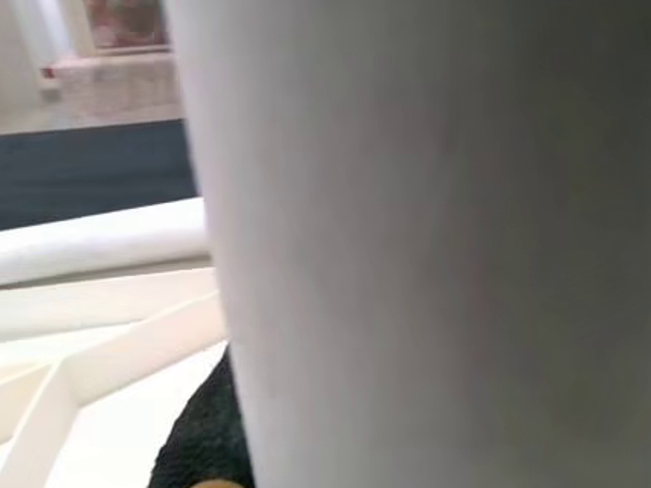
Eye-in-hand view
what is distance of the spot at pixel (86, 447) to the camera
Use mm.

Close to 286 mm.

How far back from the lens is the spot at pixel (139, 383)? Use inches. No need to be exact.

That's 12 in.

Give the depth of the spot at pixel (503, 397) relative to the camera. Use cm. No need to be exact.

About 5 cm from the camera.

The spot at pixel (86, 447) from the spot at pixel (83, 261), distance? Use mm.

Looks like 99 mm.

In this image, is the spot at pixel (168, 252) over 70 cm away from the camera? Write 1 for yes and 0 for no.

0

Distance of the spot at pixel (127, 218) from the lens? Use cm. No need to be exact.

I'd estimate 35 cm.

